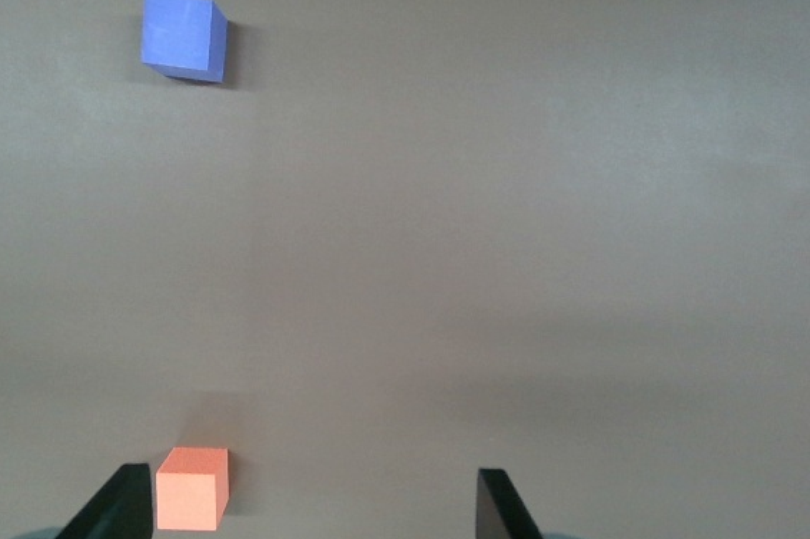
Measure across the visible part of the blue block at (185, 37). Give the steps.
Real size ≈ 7.1 cm
Edges: (144, 33), (225, 41)
Size in pixels = sqrt((225 - 144)^2 + (41 - 33)^2) = 81 px
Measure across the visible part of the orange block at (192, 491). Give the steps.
Real size ≈ 8.2 cm
Edges: (192, 448), (192, 529)
Size in pixels = 529 - 448 = 81 px
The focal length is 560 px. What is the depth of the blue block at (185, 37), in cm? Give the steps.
Distance = focal length * real size / size in pixels = 560 * 7.1 / 81 = 49.1 cm
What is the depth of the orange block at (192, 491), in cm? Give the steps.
Distance = focal length * real size / size in pixels = 560 * 8.2 / 81 = 56.7 cm
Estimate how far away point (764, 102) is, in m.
0.557
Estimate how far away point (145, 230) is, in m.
0.570
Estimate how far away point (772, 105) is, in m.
0.557
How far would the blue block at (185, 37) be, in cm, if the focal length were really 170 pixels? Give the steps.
Distance = focal length * real size / size in pixels = 170 * 7.1 / 81 = 14.9 cm
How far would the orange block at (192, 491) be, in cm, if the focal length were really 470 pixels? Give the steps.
Distance = focal length * real size / size in pixels = 470 * 8.2 / 81 = 47.6 cm
